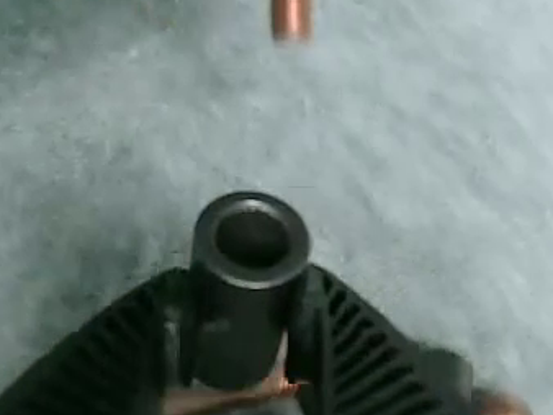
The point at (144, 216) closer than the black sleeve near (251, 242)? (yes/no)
No
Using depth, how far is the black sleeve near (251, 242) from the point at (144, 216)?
9.7 centimetres
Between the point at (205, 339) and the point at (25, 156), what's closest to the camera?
The point at (205, 339)
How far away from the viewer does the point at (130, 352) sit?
10.7 centimetres
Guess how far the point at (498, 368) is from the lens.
22.3 centimetres
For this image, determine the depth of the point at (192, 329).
12.1 centimetres
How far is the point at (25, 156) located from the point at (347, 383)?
14.9 centimetres
